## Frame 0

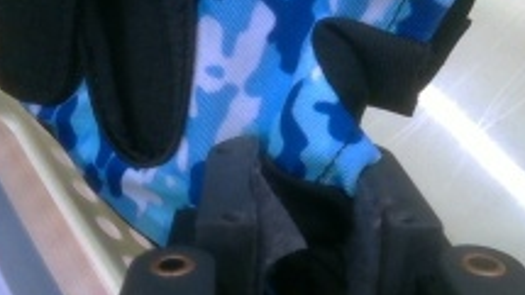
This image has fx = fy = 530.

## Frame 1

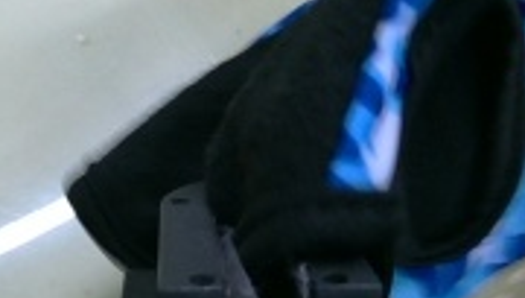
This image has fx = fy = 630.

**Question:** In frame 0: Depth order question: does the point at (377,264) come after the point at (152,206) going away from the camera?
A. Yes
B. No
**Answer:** B.

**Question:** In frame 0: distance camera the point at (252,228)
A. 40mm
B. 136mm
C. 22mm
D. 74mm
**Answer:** D.

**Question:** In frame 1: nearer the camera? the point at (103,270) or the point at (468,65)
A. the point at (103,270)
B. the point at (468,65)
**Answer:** B.

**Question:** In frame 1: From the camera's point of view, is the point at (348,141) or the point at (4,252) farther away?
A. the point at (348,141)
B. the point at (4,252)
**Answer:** B.

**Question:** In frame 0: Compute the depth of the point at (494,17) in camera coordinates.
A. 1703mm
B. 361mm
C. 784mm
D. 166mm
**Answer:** D.

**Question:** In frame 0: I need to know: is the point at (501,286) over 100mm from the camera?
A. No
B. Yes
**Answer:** A.

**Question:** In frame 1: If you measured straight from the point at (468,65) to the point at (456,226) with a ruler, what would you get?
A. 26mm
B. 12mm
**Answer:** A.

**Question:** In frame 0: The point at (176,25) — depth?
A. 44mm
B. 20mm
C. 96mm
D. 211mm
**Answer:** C.

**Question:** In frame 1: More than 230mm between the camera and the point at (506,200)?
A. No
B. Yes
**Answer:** A.

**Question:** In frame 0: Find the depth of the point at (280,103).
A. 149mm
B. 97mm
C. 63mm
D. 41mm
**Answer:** B.

